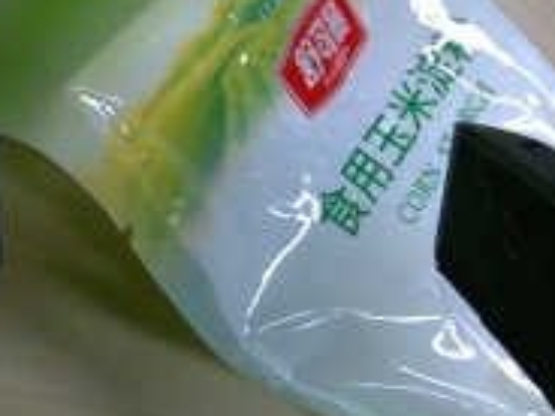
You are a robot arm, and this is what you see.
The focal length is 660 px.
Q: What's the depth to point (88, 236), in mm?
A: 133 mm
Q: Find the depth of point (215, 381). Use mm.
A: 146 mm
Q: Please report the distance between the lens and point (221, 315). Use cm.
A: 12.8 cm
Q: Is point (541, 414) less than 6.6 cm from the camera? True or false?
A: false
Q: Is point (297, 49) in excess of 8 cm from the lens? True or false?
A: true
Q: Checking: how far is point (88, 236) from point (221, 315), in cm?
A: 3.2 cm
